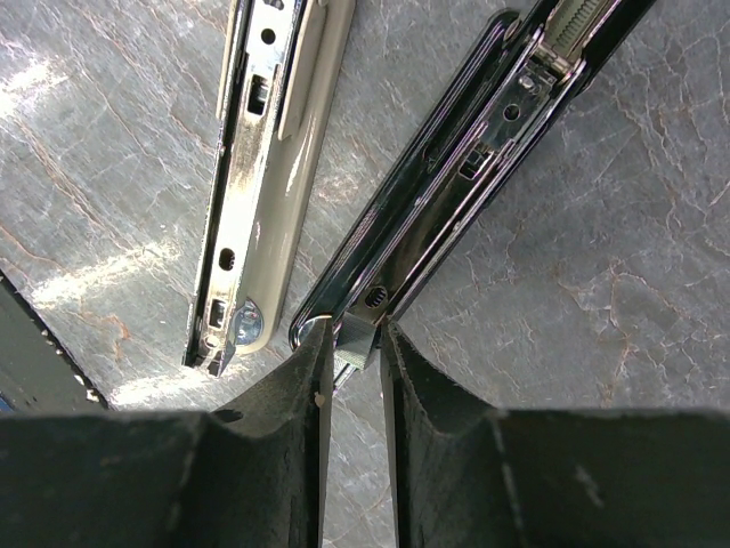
[request] Need the farther of the surface at [424, 408] and the surface at [600, 255] from the camera.
A) the surface at [424, 408]
B) the surface at [600, 255]
[reply] B
[request] What's the depth to the surface at [436, 312]?
A) 396mm
B) 184mm
[reply] B
[request] Which one is closer up, the surface at [418, 46] or the surface at [178, 216]?
A) the surface at [418, 46]
B) the surface at [178, 216]
[reply] A
[request] Depth check: is the surface at [411, 359] in front of the surface at [430, 417] from the camera's point of view?
A) Yes
B) No
[reply] B
[request] distance the surface at [430, 417] and the surface at [424, 408]
Answer in millimeters. A rough figure will do.
[reply] 6mm
[request] Between the surface at [418, 46] and the surface at [411, 359], how far is it?
A) 56mm
B) 97mm
C) 33mm
D) 165mm
[reply] B
[request] Roughly how far is the surface at [600, 255] from the surface at [178, 216] in the actual scene?
A) 163mm
B) 277mm
[reply] A
